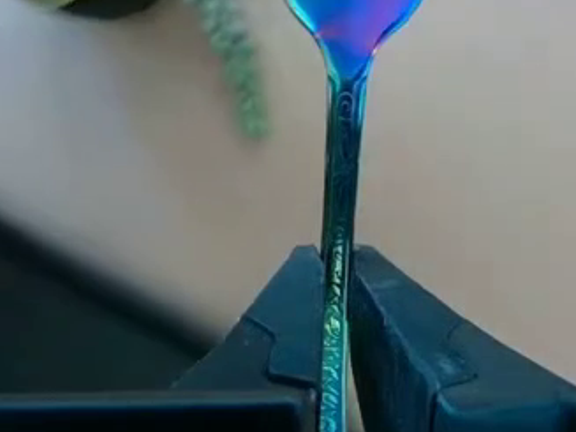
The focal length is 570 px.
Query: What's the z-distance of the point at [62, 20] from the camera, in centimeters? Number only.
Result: 33.5
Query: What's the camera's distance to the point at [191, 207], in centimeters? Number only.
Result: 31.7
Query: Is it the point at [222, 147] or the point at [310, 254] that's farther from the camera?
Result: point at [222, 147]
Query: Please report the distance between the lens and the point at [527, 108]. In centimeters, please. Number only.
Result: 29.1
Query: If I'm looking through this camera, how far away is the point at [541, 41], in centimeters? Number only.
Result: 29.2
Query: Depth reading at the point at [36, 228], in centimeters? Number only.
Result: 33.1
